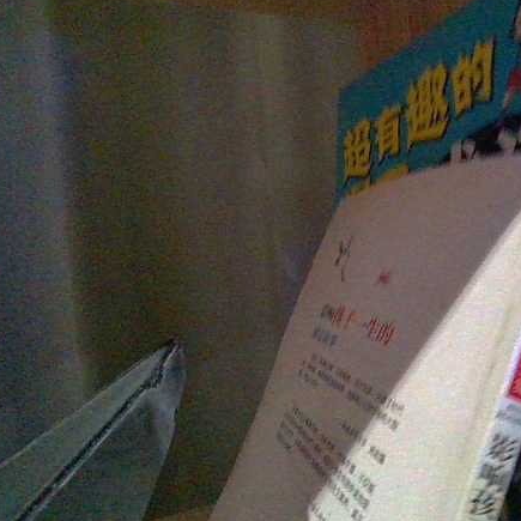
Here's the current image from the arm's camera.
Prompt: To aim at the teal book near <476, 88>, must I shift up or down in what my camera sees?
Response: up

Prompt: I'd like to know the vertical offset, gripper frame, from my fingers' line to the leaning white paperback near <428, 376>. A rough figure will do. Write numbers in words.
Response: two centimetres down

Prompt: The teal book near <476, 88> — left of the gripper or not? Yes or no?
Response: no

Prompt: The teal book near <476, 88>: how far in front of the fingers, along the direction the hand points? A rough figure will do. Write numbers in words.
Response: nine centimetres

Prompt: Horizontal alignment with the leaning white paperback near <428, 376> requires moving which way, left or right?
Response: right

